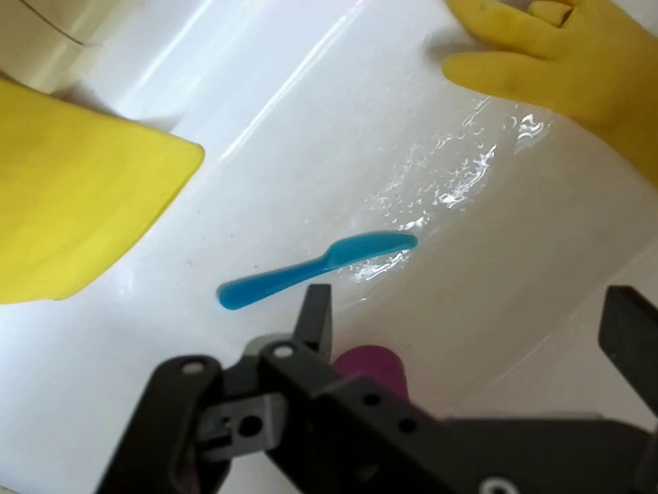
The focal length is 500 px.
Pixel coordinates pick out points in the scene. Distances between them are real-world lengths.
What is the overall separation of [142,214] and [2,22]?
11.8cm

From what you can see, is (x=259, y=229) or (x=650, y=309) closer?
(x=650, y=309)

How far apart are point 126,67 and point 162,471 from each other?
175 millimetres

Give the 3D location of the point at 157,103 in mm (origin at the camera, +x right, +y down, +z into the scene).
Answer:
(-79, -67, 242)

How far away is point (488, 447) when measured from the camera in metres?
0.09

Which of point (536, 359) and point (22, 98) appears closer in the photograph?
point (22, 98)

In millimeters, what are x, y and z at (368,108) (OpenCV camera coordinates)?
(30, -104, 377)

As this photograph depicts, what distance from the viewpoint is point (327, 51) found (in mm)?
355

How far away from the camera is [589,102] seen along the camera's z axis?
1.193 ft

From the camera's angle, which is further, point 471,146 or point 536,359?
point 536,359

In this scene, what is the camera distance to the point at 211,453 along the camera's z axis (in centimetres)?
11.0

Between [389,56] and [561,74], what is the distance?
0.12 metres

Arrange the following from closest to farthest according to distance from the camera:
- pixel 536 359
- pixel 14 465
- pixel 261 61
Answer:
pixel 14 465, pixel 261 61, pixel 536 359

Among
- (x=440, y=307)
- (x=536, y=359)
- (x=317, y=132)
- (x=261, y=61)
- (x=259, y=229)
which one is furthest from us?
(x=536, y=359)

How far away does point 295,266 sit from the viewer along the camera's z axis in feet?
1.39

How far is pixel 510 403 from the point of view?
0.50m

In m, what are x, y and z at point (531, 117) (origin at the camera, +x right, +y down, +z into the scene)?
(0.164, -0.105, 0.396)

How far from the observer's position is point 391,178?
1.323 feet

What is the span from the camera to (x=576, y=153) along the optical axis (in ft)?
1.35

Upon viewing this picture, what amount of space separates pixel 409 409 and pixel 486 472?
20mm

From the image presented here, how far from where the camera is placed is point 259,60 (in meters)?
0.35

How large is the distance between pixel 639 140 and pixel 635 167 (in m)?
0.03

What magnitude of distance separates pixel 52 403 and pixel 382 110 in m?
0.30
